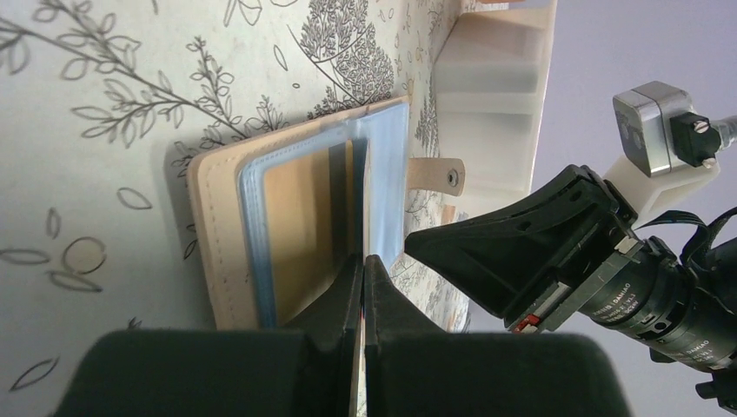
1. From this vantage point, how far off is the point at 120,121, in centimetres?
Approximately 7.3cm.
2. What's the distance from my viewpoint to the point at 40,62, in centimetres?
Its depth is about 6.0cm.
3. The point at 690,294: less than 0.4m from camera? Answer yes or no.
yes
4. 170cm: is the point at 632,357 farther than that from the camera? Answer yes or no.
no
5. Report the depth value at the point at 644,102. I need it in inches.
Close to 7.4in.
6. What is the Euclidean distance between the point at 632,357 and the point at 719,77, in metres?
About 0.523m apart.
